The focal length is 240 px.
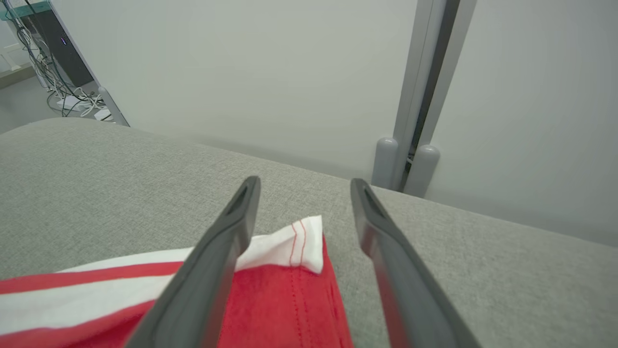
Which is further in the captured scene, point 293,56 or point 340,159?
point 340,159

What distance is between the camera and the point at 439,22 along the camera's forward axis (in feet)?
1.013

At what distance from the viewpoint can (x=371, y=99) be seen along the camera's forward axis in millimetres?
410

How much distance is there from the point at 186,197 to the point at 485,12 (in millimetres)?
394

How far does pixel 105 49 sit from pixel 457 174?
3.112 ft

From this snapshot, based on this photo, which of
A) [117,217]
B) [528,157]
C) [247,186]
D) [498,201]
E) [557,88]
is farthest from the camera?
[498,201]

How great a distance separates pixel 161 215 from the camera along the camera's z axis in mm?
188

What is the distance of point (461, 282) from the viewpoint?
0.139 meters

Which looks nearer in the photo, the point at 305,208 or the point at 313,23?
the point at 305,208

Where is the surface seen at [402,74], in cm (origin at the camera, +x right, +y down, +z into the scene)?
(14.7, -15.1, 36.4)

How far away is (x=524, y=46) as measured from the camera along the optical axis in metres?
0.276

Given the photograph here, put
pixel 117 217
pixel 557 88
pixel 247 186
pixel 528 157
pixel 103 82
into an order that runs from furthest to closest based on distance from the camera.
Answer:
pixel 103 82 > pixel 528 157 > pixel 557 88 > pixel 117 217 > pixel 247 186

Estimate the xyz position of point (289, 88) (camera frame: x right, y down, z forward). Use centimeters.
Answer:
(-3.5, -16.4, 46.9)

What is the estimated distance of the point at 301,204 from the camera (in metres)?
0.195

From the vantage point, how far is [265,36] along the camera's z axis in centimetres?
42.2

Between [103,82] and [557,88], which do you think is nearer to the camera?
[557,88]

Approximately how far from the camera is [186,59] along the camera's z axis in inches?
21.52

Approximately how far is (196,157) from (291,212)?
142mm

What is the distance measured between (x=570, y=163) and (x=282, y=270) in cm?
44.4

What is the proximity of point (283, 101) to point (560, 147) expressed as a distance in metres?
0.462

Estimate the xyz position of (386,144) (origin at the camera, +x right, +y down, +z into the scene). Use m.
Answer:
(0.148, -0.050, 0.439)

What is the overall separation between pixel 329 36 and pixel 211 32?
0.831 ft

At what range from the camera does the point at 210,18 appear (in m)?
0.449
